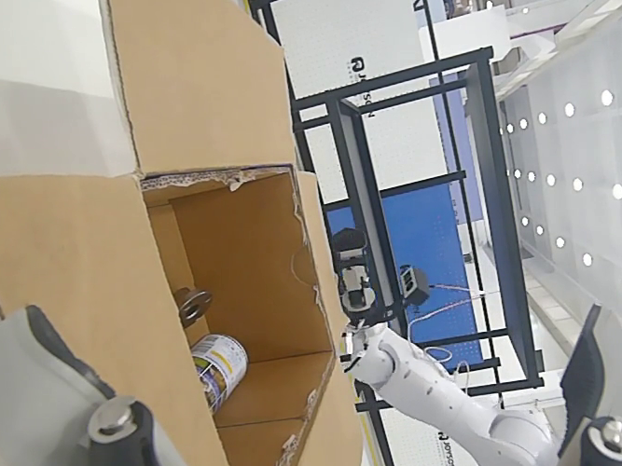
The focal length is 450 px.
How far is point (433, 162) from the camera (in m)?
3.076
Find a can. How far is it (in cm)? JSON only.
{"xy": [219, 360], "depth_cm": 44.6}
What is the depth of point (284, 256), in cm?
52.2
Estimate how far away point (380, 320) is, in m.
0.779
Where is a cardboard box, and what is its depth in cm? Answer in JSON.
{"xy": [215, 210], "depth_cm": 51.8}
